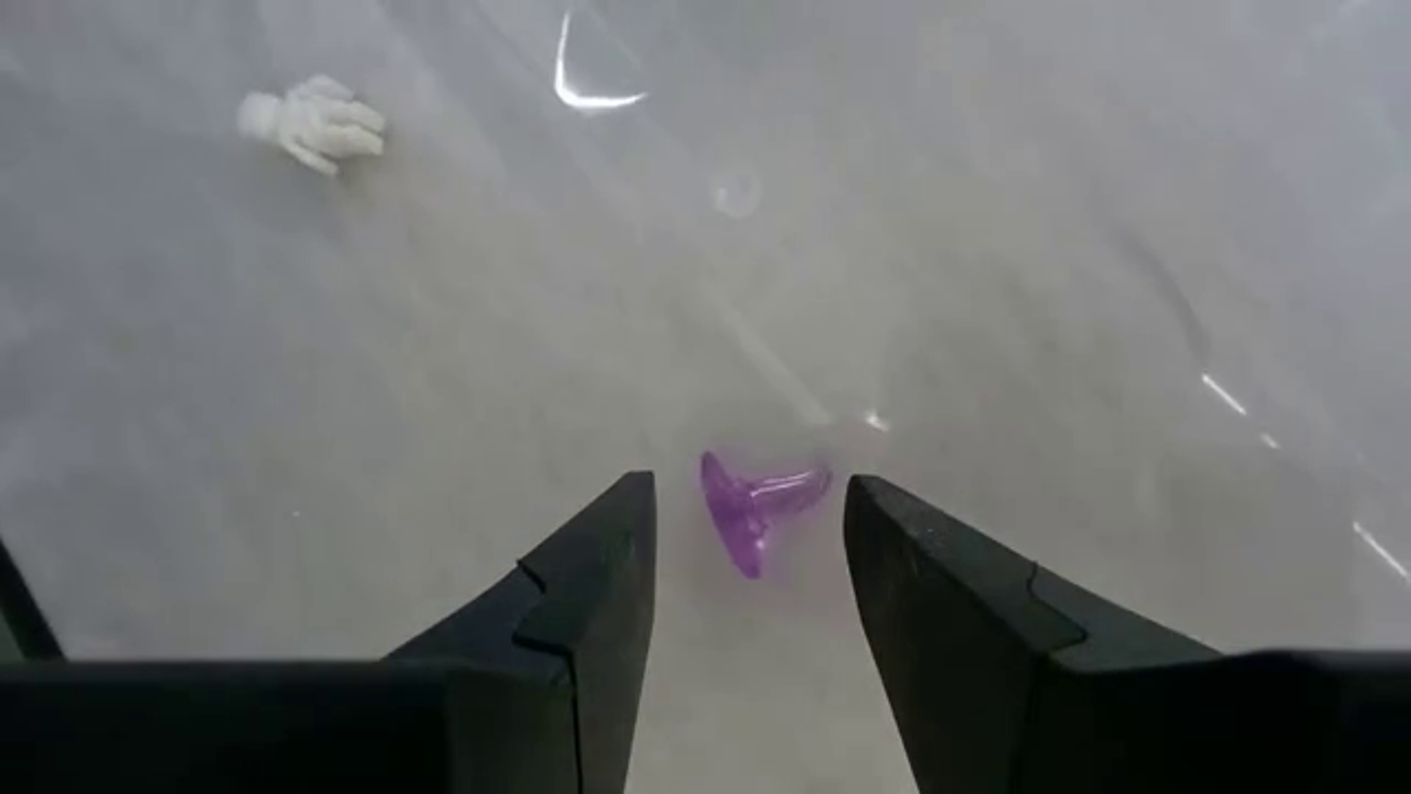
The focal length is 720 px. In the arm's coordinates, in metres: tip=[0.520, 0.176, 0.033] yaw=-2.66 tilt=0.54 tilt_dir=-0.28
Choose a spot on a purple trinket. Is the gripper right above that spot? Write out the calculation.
Purple trinket: at (757, 506)
Spot straight below the gripper: (814, 498)
Offset right in the picture: about -0.011 m
Offset up in the picture: about -0.002 m
Picture right, in the arm's axes = (cos(yaw), sin(yaw)) = (cos(-2.66), sin(-2.66)) = (-0.886, -0.463)
Picture up, in the arm's axes = (-sin(yaw), cos(yaw)) = (0.463, -0.886)
Move = offset right * picture right + offset up * picture up = -0.011 * (-0.886, -0.463) + (-0.002) * (0.463, -0.886) = (0.009, 0.007) m
Goal = tip + move = (0.520, 0.176) + (0.009, 0.007) = (0.529, 0.183) m
Distance to move = sqrt(0.009^2 + 0.007^2) = 0.011 m
Lined up (within 0.02 m)? 0.011 < 0.02, so yes
